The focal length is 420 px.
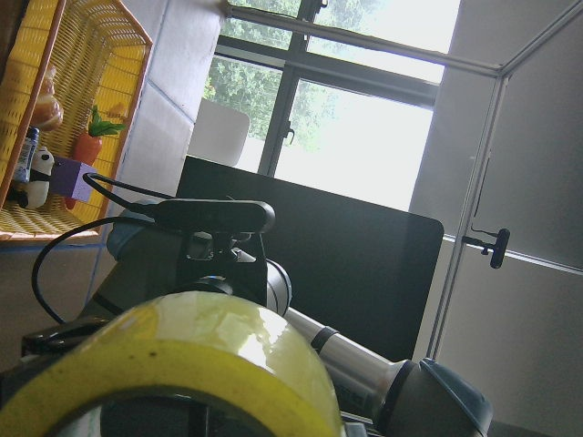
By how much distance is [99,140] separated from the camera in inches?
31.37

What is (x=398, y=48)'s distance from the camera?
149.6cm

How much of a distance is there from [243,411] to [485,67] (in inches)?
62.68

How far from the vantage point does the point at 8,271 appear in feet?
2.25

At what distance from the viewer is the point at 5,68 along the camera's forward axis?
0.57 m

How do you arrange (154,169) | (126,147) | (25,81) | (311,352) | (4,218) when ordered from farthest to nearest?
(154,169)
(126,147)
(4,218)
(25,81)
(311,352)

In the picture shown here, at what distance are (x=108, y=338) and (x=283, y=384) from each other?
0.205 ft

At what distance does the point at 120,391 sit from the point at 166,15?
106.3 centimetres

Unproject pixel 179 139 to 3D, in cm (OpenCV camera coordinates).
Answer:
(-34.9, -25.3, 131.9)

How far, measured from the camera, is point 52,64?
0.64m

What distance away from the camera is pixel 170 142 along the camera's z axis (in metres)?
1.25

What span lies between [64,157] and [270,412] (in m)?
0.70

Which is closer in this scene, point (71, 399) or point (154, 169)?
point (71, 399)

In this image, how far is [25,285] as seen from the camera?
2.429 feet

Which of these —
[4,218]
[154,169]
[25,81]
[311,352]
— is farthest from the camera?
[154,169]

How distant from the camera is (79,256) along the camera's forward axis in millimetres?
898

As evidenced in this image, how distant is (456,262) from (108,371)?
146.8 centimetres

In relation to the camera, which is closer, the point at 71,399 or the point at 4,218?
the point at 71,399

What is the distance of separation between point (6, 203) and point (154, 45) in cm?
53.3

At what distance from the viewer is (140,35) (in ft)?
2.61

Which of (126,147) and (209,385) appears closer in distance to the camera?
(209,385)

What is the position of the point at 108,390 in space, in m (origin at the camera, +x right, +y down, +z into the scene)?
(-0.059, 0.054, 0.136)

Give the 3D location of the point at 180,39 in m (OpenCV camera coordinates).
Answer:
(-0.297, -0.486, 1.133)
